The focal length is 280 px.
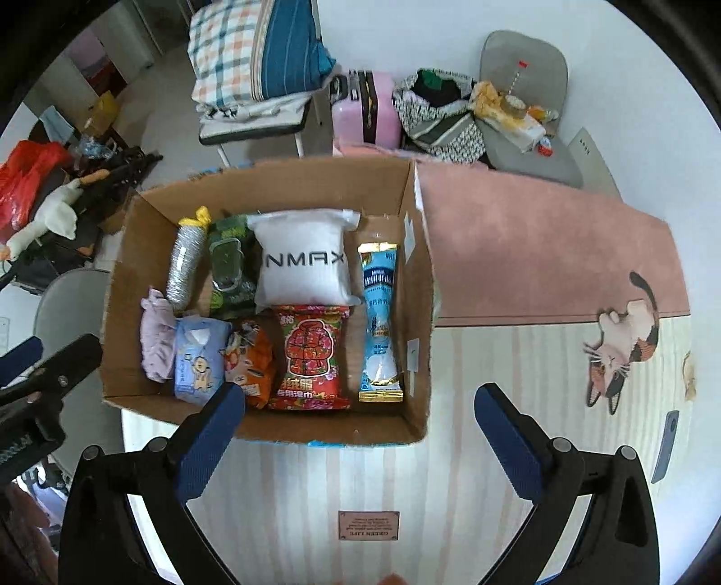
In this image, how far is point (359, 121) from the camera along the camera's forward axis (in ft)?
2.464

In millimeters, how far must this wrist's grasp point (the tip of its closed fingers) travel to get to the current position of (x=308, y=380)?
142

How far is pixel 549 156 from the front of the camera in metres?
0.714

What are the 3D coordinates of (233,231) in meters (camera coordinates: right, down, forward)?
(-0.145, -0.086, 0.293)

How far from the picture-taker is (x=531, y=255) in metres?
0.330

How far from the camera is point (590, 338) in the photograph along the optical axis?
0.988 feet

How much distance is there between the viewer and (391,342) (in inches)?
10.85

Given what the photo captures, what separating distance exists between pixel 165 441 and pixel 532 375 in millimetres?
367

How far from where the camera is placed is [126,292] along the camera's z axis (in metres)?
0.246

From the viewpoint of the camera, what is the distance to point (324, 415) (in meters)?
0.269

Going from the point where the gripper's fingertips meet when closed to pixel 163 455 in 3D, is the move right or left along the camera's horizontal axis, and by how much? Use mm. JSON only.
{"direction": "left", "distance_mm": 59}

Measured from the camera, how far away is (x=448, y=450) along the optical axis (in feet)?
0.915

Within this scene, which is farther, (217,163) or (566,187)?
(217,163)

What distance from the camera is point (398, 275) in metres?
0.316

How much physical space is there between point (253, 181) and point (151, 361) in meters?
0.235

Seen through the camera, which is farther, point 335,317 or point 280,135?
point 280,135

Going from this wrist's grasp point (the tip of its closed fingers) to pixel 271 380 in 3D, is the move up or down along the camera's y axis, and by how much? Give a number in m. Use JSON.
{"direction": "down", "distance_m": 0.040}

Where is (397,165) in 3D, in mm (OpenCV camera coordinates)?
(38, -138, 247)

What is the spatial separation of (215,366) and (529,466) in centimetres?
28.2

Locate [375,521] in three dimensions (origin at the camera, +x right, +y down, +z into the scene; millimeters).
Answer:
(21, 261, 260)

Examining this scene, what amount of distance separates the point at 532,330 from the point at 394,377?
0.197 meters

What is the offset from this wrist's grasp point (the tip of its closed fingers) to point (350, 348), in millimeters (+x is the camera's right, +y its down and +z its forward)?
(-10, 11, 173)

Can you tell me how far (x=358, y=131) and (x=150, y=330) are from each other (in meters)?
0.844

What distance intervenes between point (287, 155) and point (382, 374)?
1.347m

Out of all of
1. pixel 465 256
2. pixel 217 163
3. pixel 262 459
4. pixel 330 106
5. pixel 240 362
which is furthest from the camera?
pixel 217 163

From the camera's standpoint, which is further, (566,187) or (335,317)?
(566,187)

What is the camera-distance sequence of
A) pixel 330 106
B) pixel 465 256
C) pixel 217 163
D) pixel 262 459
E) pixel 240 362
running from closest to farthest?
1. pixel 240 362
2. pixel 262 459
3. pixel 465 256
4. pixel 330 106
5. pixel 217 163
